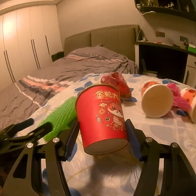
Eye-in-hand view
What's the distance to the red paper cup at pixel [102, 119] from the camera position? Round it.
The depth is 0.10 metres.
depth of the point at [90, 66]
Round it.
It's about 1.10 metres away.
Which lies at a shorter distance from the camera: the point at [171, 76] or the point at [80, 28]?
The point at [171, 76] is closer.
